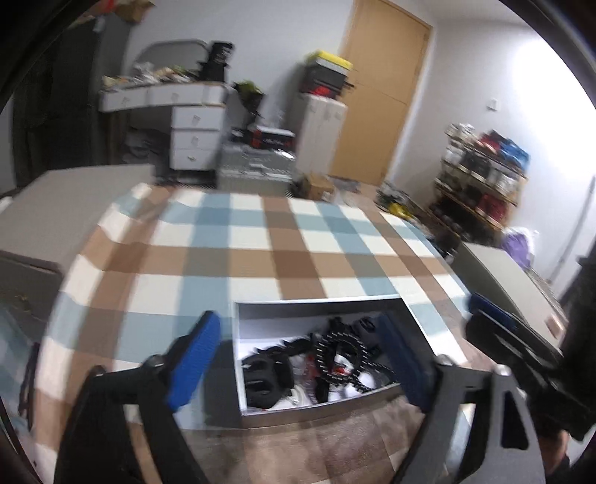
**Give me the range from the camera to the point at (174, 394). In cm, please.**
Close to 6.1 centimeters.

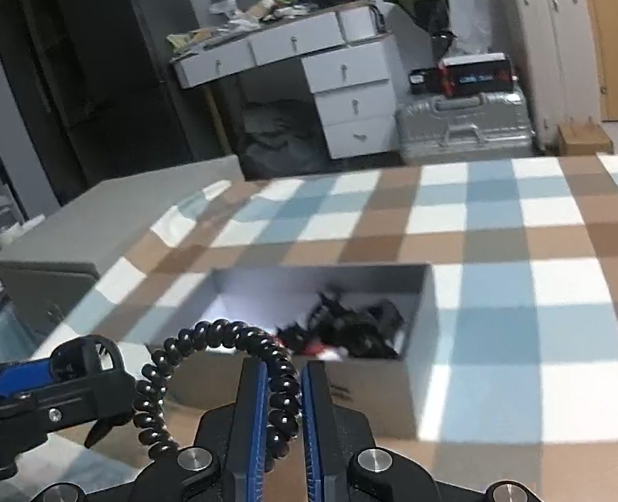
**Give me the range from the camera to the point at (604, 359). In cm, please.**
Close to 23.9 centimeters.

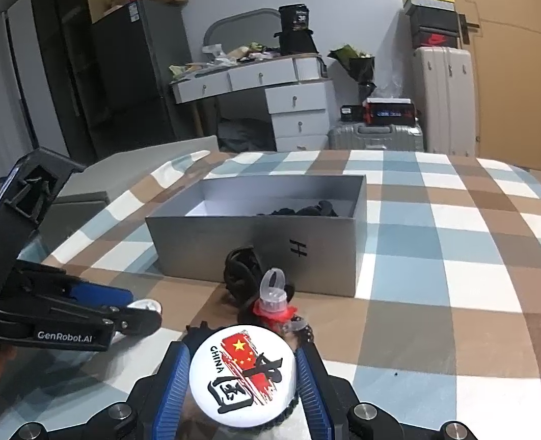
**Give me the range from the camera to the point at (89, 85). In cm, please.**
Close to 211.7 centimeters.

